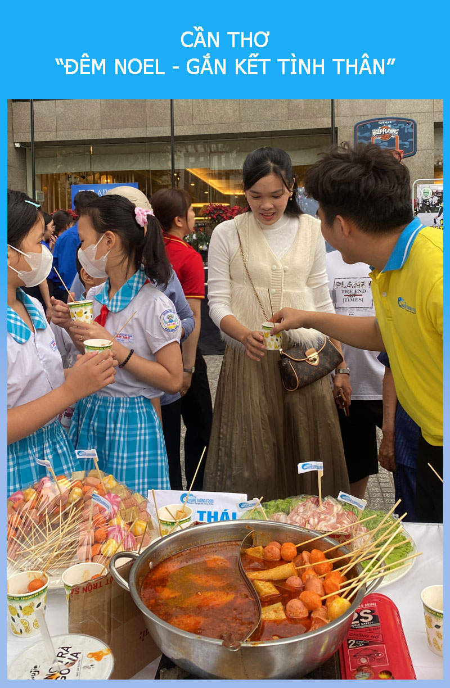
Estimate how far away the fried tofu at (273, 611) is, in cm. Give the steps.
Edge pixels: (261, 616), (286, 616)
Real span: about 5.0 cm
Apparent span = 286 - 261 = 25 px
Focal length: about 540 px
Depth = focal length * real span / apparent span = 540 * 5.0 / 25 = 108.0 cm
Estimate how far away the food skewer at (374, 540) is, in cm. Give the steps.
Edge pixels: (343, 546), (412, 546)
Real span: about 15.6 cm
Apparent span = 412 - 343 = 69 px
Depth = focal length * real span / apparent span = 540 * 15.6 / 69 = 122.1 cm
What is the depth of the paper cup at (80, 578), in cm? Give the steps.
Edge pixels: (66, 598), (106, 568)
Real span: about 12.2 cm
Apparent span = sqrt((106 - 66)^2 + (598 - 568)^2) = 50 px
Depth = focal length * real span / apparent span = 540 * 12.2 / 50 = 131.8 cm
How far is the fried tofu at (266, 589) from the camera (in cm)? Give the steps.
Edge pixels: (252, 581), (279, 594)
Real span: about 6.4 cm
Apparent span = sqrt((279 - 252)^2 + (594 - 581)^2) = 30 px
Depth = focal length * real span / apparent span = 540 * 6.4 / 30 = 115.2 cm
